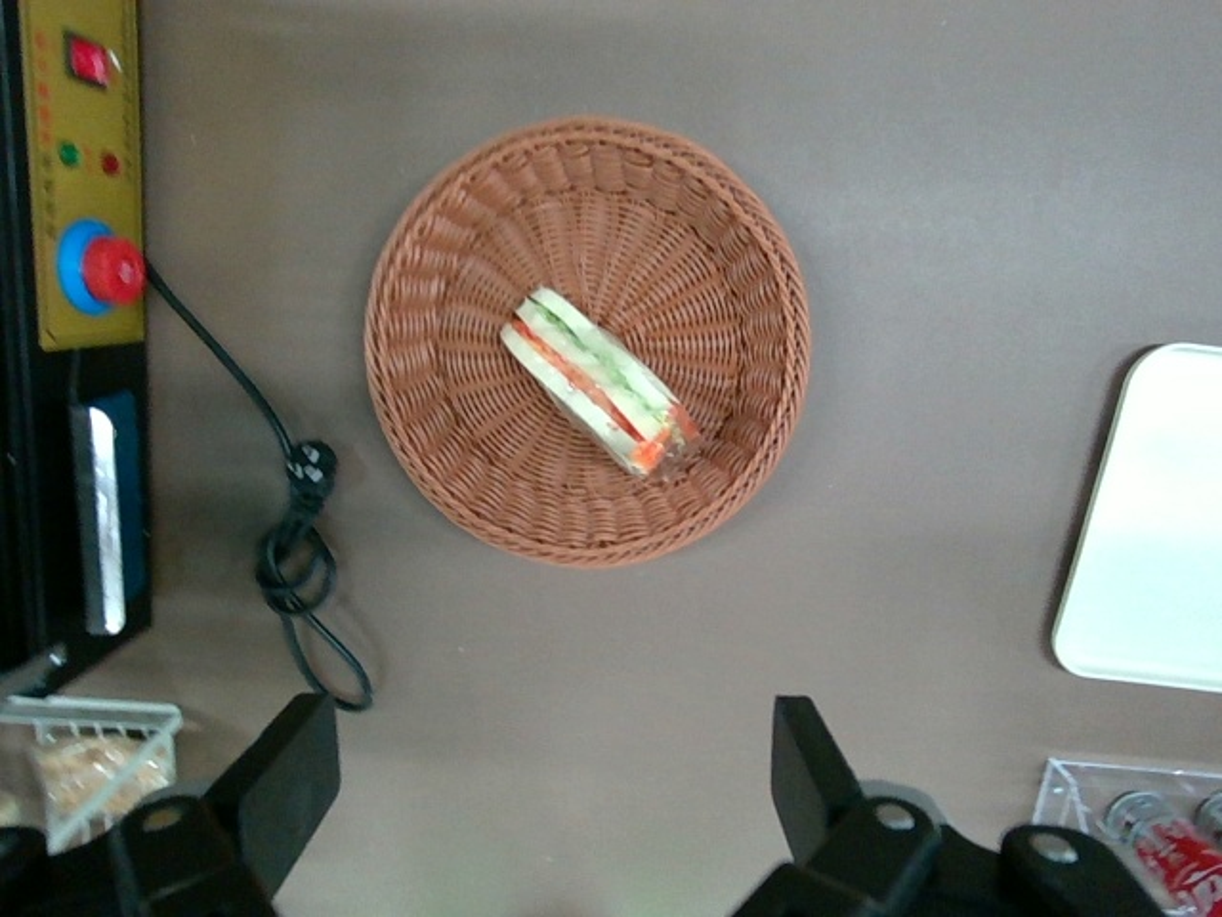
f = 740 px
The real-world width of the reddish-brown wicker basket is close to 29 centimetres.
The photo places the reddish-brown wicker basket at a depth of 50 centimetres.
